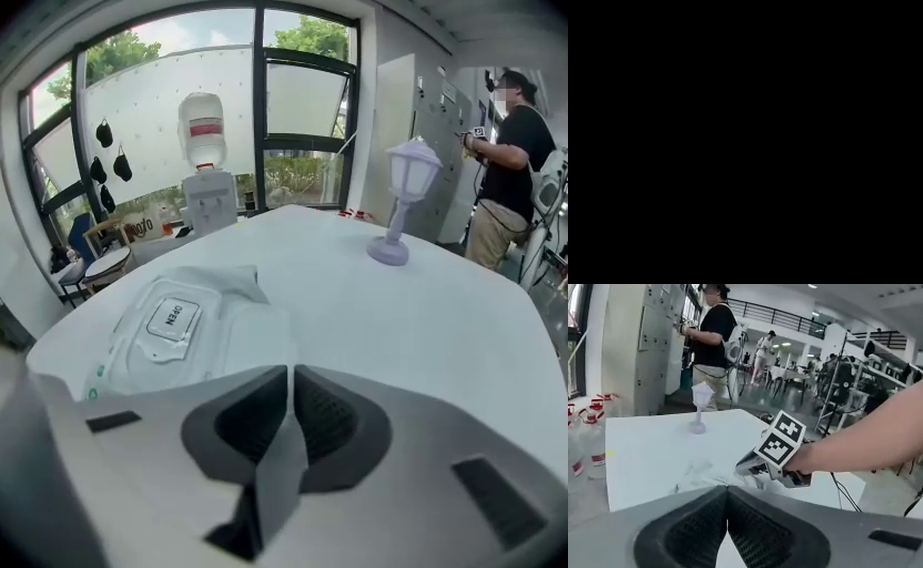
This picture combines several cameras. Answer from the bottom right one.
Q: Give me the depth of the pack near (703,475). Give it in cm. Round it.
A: 35 centimetres
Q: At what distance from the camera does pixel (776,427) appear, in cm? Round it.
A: 30 centimetres
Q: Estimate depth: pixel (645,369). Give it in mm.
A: 1442 millimetres
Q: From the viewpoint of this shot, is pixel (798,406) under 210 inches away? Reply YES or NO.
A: YES
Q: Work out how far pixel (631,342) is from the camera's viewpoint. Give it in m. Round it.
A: 1.14 metres
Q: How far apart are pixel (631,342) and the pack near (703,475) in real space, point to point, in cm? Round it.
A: 152 centimetres
